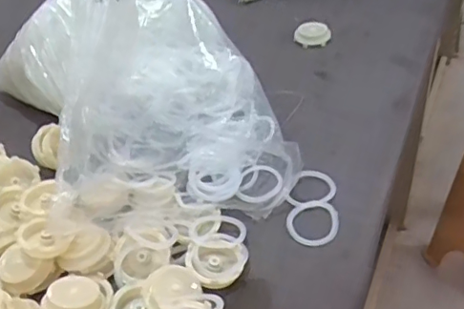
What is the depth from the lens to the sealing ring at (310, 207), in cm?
59.9
